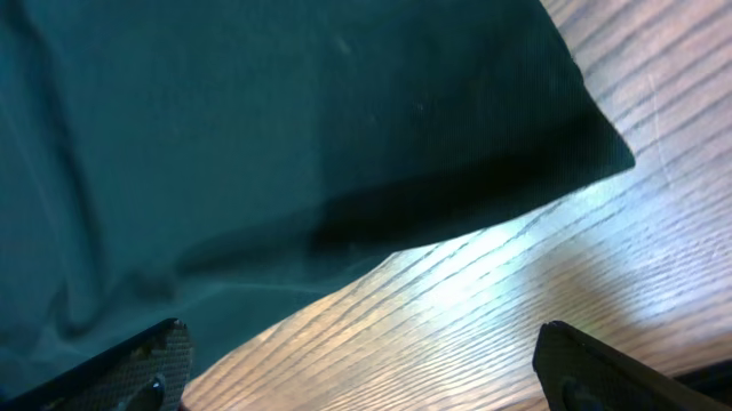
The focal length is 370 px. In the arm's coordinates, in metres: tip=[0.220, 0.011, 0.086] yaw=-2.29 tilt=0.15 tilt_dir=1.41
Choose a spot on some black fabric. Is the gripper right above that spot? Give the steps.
Black fabric: at (255, 142)
Spot straight below the gripper: (389, 180)
Offset right in the image ≈ -0.065 m
Offset up in the image ≈ 0.016 m
Image right, in the arm's axes = (cos(yaw), sin(yaw)) = (cos(-2.29), sin(-2.29)) = (-0.659, -0.752)
Image up, in the arm's axes = (-sin(yaw), cos(yaw)) = (0.752, -0.659)
Move = offset right · image right + offset up · image up = -0.065 · (-0.659, -0.752) + 0.016 · (0.752, -0.659) = (0.055, 0.038) m
Target = tip + move = (0.220, 0.011) + (0.055, 0.038) = (0.275, 0.049) m
Distance to move = √(0.055² + 0.038²) = 0.067 m
Lined up (within 0.02 m)? 0.067 ≥ 0.02, so no
